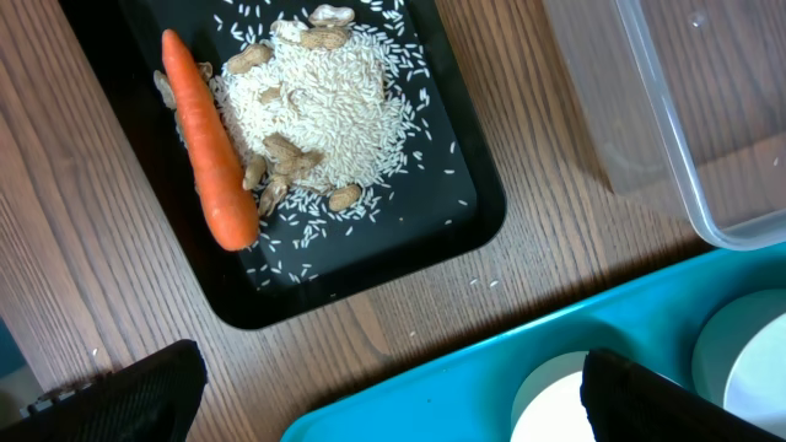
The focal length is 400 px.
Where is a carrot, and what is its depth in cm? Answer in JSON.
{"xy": [227, 201], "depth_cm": 23.9}
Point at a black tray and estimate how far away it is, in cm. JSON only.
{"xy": [402, 244], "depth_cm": 26.8}
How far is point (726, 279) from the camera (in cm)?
25.9
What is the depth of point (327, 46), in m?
0.240
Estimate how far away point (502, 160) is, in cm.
25.9
